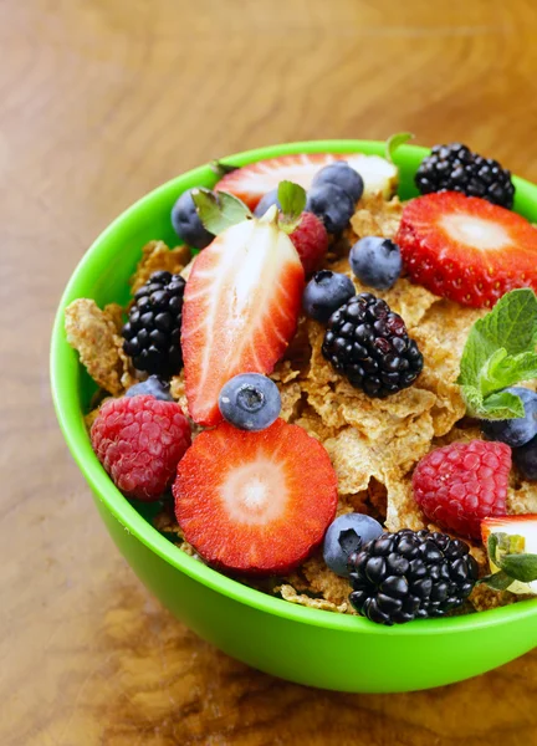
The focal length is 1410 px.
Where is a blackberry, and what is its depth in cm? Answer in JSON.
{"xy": [410, 576], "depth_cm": 27.7}
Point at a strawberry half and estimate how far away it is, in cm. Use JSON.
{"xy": [239, 311], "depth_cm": 31.9}
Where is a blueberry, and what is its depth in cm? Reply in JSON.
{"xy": [348, 540], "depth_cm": 29.5}
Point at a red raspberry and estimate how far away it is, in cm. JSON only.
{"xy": [141, 444], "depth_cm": 30.6}
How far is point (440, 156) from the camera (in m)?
0.358
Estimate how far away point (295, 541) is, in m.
0.300
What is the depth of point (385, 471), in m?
0.310
